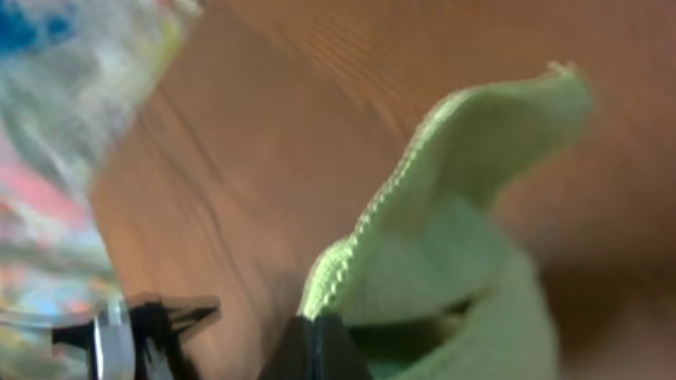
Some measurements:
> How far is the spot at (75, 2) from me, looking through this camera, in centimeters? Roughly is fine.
88 cm from the camera.
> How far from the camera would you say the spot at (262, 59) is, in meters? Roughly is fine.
The camera is 0.64 m from the spot at (262, 59).
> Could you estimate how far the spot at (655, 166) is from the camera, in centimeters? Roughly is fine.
The camera is 34 cm from the spot at (655, 166).
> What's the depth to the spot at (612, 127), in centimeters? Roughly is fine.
Maybe 37 cm.
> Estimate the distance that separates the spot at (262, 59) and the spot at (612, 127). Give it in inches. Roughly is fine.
Just about 17 in.
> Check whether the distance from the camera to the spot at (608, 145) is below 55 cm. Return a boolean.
true
